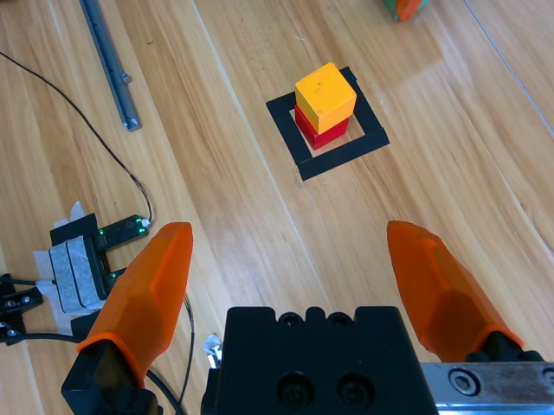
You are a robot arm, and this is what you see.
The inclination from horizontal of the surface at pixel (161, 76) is 0°.
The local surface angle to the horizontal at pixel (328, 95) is 2°.
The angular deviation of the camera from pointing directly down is 12°.
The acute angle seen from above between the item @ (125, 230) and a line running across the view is 20°.
